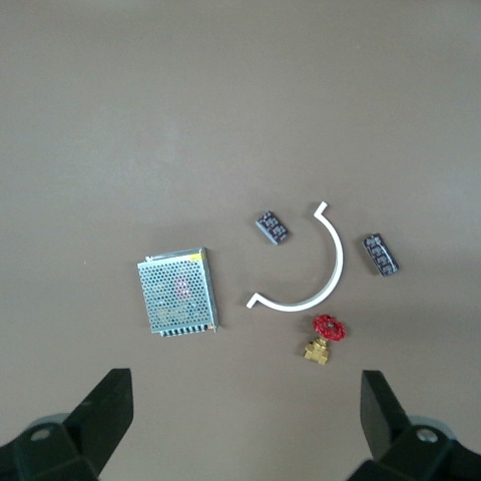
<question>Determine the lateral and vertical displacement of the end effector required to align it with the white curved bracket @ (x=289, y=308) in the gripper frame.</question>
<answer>It's 1.5 in to the right and 2.9 in down.</answer>
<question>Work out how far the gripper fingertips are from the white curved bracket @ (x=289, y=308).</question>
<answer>My estimate: 17.3 in.</answer>
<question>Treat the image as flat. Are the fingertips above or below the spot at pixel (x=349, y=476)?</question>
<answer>In the image, the fingertips are above the spot at pixel (x=349, y=476).</answer>
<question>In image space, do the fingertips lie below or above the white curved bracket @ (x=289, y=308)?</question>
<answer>In the photo, the fingertips are below the white curved bracket @ (x=289, y=308).</answer>
